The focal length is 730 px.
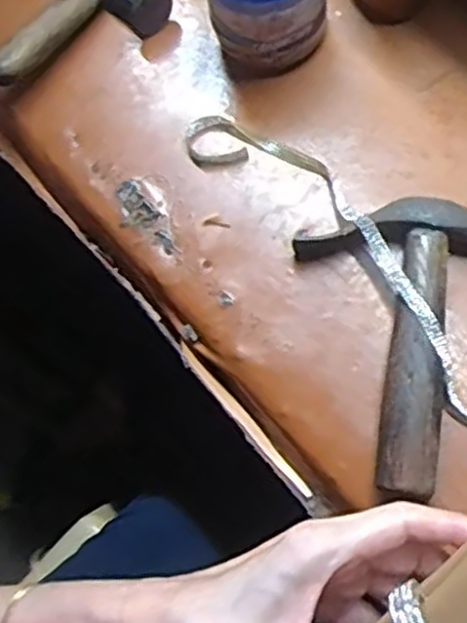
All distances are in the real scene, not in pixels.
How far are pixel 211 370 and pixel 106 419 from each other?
67.7 cm

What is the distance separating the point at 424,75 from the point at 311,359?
0.671 feet

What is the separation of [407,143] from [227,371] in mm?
177

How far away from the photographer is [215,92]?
1.542 ft

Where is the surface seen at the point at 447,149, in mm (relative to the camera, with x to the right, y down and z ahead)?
(132, -100, 435)

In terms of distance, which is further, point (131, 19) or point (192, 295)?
point (131, 19)

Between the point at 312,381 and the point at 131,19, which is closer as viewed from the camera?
the point at 312,381

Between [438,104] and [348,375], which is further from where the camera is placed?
[438,104]

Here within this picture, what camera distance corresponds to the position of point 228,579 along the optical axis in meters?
0.308

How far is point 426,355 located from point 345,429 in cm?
5.8

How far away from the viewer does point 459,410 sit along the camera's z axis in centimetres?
38.7

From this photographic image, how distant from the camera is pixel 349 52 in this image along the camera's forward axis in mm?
468

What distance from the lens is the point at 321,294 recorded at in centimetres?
41.4

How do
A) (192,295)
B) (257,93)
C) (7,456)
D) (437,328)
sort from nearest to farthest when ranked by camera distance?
(437,328), (192,295), (257,93), (7,456)

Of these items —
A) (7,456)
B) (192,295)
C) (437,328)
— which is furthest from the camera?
(7,456)

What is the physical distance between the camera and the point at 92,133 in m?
0.469

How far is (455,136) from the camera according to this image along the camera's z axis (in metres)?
0.437

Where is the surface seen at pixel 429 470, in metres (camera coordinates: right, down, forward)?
(0.095, 0.077, 0.358)

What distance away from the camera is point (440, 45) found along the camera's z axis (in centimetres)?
46.3

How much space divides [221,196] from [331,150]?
75 mm

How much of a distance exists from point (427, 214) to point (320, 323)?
0.085m

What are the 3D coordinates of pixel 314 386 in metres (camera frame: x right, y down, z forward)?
(0.044, 0.040, 0.398)

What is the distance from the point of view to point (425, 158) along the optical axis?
43.4 cm
